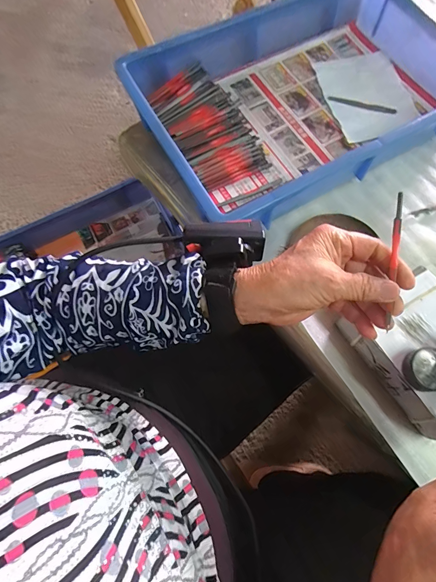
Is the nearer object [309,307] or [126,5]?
[309,307]

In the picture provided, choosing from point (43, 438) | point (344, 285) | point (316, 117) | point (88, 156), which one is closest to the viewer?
point (43, 438)

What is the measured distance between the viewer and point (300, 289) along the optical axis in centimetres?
23.7

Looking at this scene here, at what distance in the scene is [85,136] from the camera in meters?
1.200

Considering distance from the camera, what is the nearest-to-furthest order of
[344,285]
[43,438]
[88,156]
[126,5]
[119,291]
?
[43,438] < [344,285] < [119,291] < [126,5] < [88,156]

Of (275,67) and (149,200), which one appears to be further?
(149,200)

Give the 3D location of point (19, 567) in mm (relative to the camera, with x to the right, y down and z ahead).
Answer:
(-94, 131, 168)

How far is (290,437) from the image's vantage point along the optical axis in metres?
0.835

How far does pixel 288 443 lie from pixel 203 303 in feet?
2.335

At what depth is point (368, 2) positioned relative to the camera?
0.491 m

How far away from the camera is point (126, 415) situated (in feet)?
1.069

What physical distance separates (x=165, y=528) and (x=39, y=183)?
119.7cm

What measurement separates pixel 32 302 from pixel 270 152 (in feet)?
1.148

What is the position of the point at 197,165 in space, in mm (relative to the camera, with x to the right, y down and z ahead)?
(-26, -171, 446)

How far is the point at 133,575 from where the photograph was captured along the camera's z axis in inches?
7.92

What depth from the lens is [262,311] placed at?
253mm

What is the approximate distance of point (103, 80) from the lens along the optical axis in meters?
1.264

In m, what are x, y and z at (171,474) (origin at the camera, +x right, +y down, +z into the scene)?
(-0.039, 0.158, 0.293)

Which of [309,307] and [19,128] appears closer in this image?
[309,307]

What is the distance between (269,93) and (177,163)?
24.1 cm

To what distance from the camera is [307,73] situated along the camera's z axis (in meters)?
0.500

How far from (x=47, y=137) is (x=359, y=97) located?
1.161 m

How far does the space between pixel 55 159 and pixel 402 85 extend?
3.689 ft
